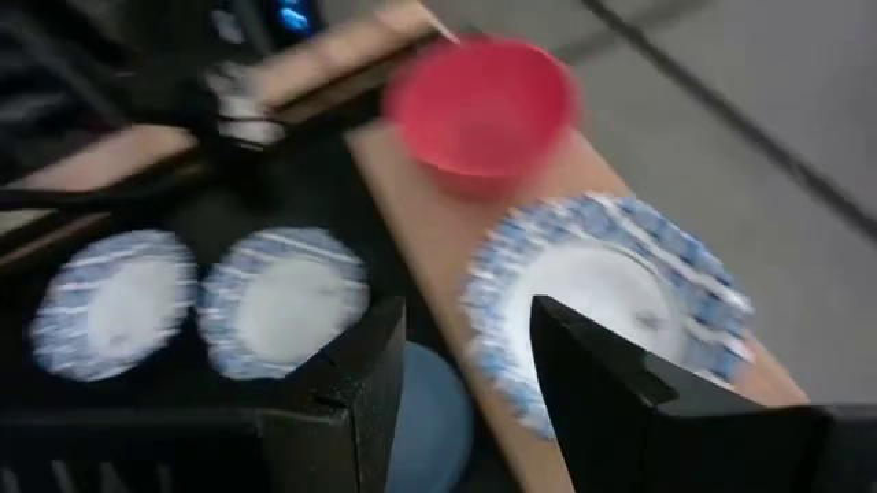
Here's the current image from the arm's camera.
Input: According to the camera on the gripper, do we move up or down to point at the pink bowl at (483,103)?
Output: up
Input: Quick one: is the pink bowl leftward of the tool tip?
Output: no
Input: Tell me the along-axis distance from the gripper's tips to the pink bowl.
Output: 0.342 meters
